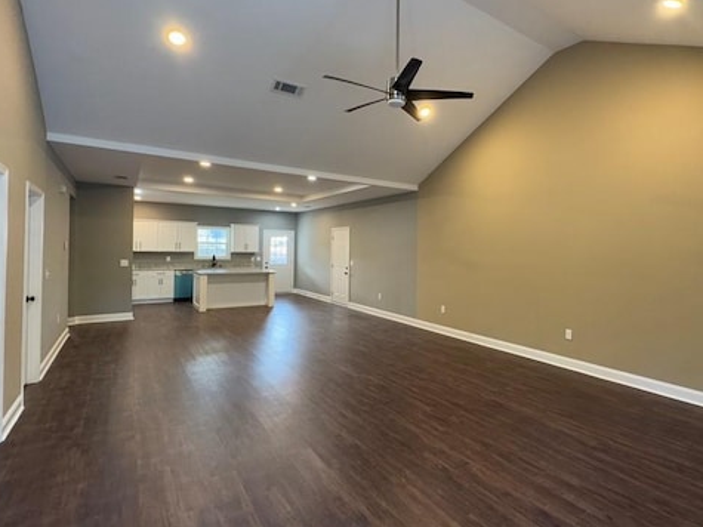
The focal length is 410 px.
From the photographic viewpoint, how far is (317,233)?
11587mm

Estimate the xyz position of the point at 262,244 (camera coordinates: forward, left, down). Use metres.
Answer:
(12.50, 2.55, -0.58)

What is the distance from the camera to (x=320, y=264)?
1148 centimetres

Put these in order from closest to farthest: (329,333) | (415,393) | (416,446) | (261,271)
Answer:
1. (416,446)
2. (415,393)
3. (329,333)
4. (261,271)

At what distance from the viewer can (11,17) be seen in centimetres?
326

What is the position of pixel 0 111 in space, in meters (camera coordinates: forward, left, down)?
(3.06, 2.38, -1.05)

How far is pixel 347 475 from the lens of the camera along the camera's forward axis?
270 centimetres

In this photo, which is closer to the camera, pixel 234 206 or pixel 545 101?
pixel 545 101

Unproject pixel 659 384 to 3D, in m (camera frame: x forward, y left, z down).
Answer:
(3.95, -3.17, 1.24)

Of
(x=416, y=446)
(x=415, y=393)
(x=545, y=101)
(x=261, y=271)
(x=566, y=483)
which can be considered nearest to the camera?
(x=566, y=483)

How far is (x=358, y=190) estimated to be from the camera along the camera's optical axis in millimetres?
7922

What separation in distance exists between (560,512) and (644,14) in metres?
3.87

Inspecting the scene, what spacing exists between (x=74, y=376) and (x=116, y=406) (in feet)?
4.10

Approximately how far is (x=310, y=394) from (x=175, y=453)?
53.8 inches

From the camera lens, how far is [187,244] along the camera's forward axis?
1130 cm

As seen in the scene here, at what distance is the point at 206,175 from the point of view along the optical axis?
7.24m

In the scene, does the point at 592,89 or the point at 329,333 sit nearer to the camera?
the point at 592,89

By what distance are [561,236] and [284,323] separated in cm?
512

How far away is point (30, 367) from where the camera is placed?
4664mm

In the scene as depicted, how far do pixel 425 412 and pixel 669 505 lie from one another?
1.85m

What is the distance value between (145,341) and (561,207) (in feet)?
20.3

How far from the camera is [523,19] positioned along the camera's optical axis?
415 cm

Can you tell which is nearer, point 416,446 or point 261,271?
point 416,446
